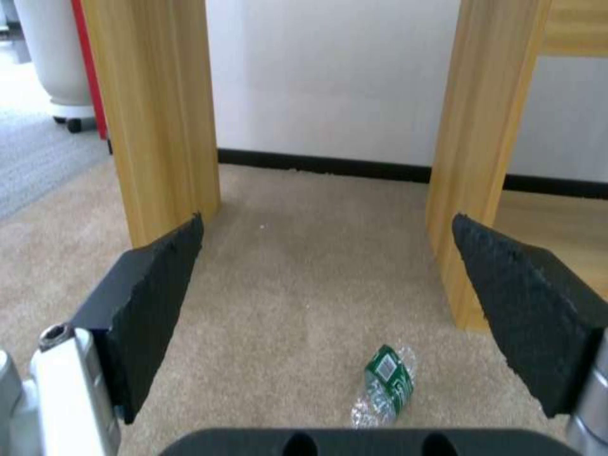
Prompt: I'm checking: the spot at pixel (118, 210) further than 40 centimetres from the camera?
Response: yes

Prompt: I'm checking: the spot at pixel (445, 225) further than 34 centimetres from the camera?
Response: yes

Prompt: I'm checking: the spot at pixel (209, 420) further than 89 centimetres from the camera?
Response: no

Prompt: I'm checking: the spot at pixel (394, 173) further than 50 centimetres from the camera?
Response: yes

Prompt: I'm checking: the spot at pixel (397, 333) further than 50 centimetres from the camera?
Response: yes

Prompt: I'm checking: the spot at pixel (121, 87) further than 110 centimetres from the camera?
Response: no

